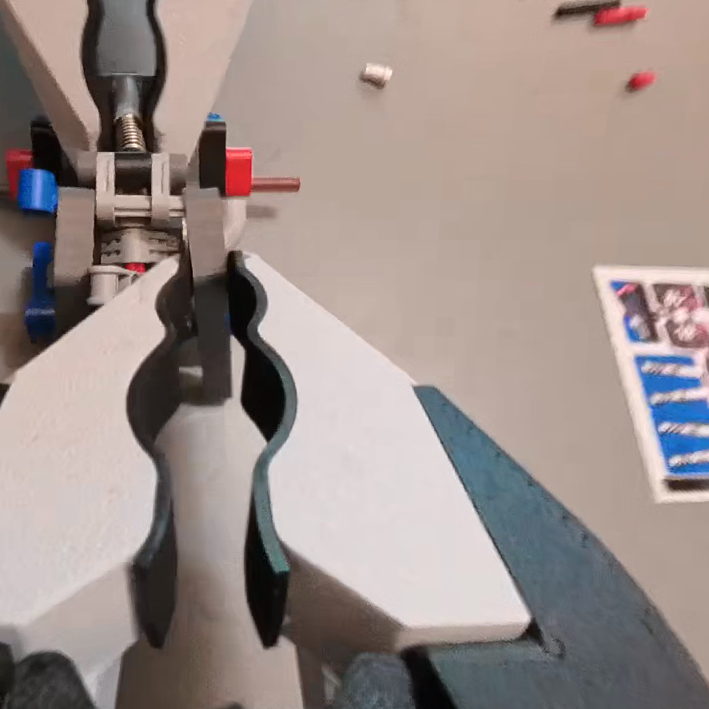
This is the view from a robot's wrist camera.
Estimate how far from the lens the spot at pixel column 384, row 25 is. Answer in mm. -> 254 mm
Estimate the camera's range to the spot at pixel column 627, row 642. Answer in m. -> 0.072 m
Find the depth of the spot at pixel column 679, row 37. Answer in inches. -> 12.1 in
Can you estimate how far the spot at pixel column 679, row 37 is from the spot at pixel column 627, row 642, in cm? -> 30.8 cm
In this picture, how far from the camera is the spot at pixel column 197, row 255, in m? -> 0.135 m
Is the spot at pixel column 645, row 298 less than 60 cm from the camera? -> yep
